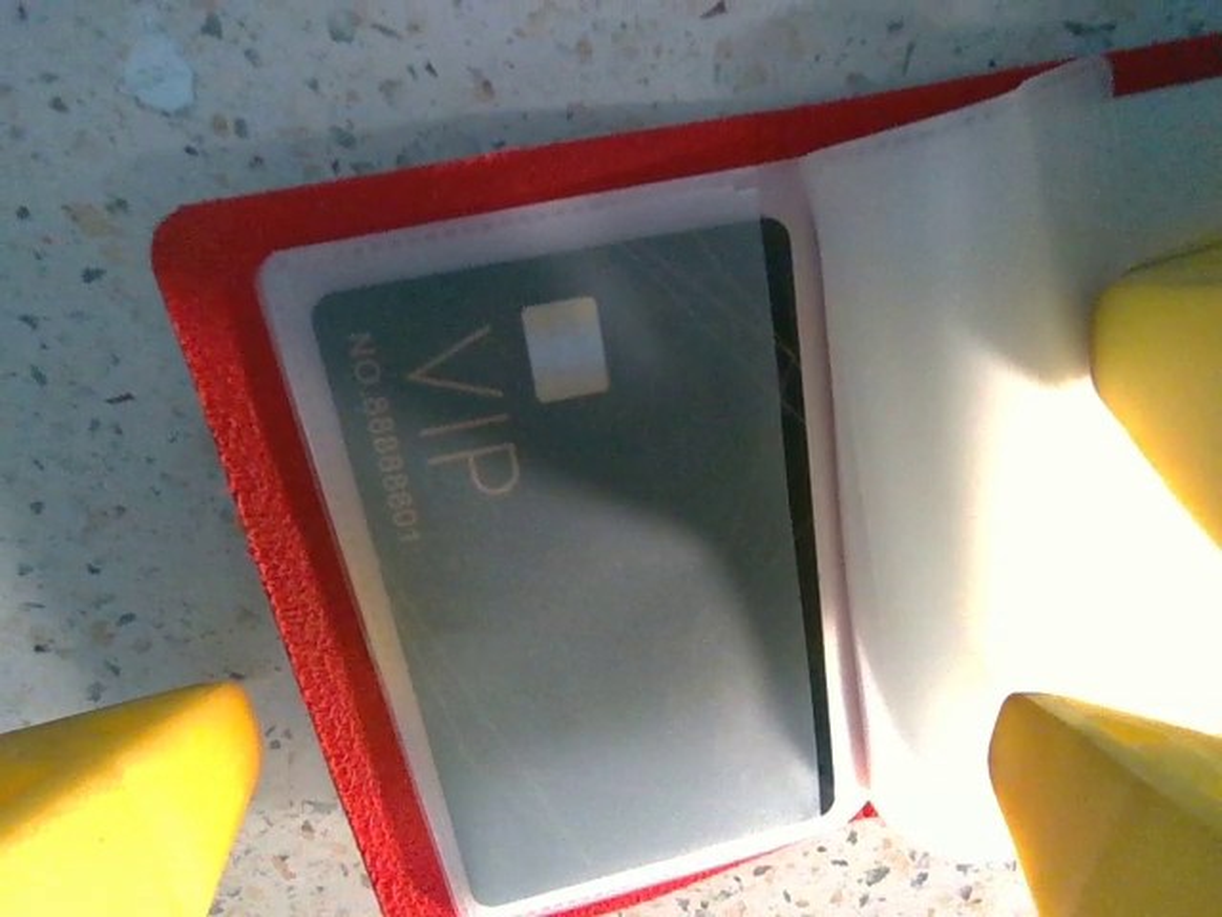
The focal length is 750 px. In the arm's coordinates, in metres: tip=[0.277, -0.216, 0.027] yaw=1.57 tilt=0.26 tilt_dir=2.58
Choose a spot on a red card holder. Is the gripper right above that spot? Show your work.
Red card holder: pixel (214, 247)
Spot straight below the gripper: (615, 704)
Error right in the picture ≈ -0.043 m
Error up in the picture ≈ 0.059 m
Picture right, in the arm's axes = (cos(yaw), sin(yaw)) = (cos(1.57), sin(1.57)) = (0.001, 1.000)
Picture up, in the arm's axes = (-sin(yaw), cos(yaw)) = (-1.000, 0.001)
Move = error right × picture right + error up × picture up = -0.043 × (0.001, 1.000) + 0.059 × (-1.000, 0.001) = (-0.059, -0.043) m
Goal = tip + move = (0.277, -0.216) + (-0.059, -0.043) = (0.218, -0.259) m
Length of the move = √((-0.059)² + (-0.043)²) = 0.073 m
Lined up (within 0.02 m)? 0.073 ≥ 0.02, so no
